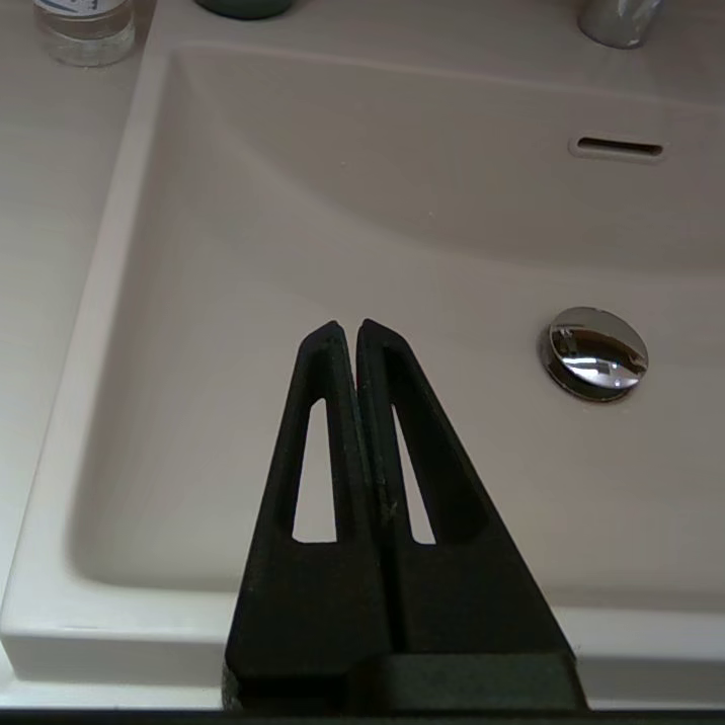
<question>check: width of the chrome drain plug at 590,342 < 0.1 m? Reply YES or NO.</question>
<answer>YES</answer>
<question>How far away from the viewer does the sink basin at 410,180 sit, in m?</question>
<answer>0.443</answer>
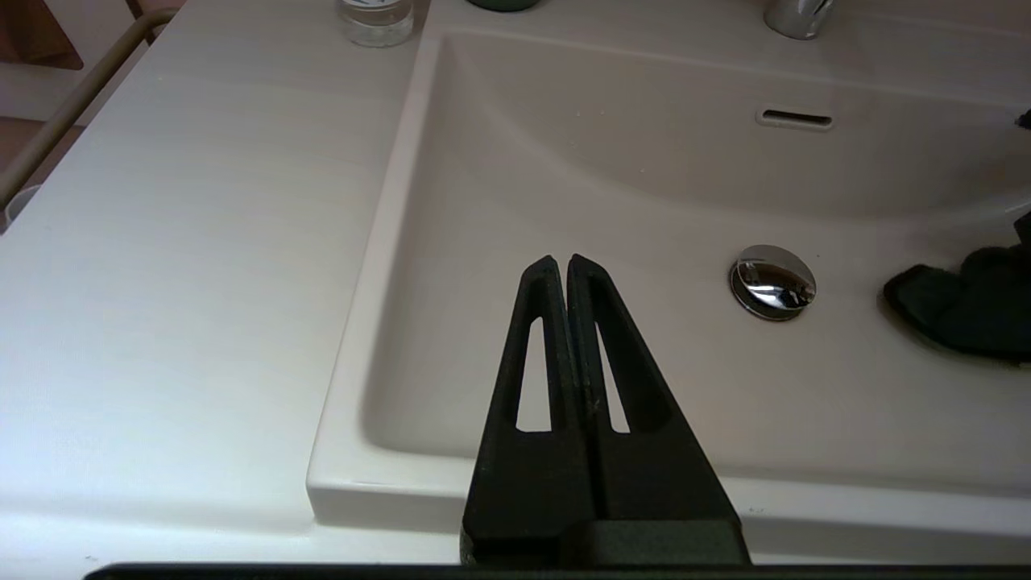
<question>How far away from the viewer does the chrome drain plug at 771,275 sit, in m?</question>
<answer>0.438</answer>
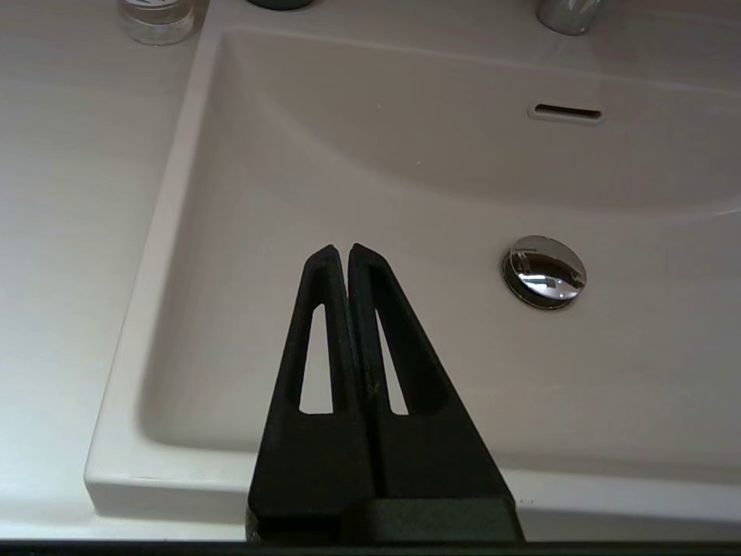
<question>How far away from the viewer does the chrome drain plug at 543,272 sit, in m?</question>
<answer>0.428</answer>
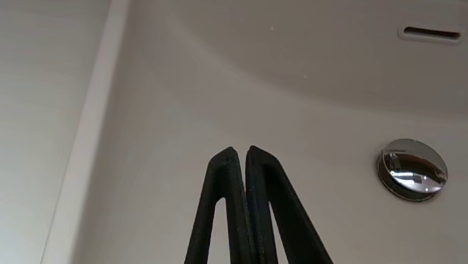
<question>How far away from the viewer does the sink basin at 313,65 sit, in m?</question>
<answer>0.447</answer>
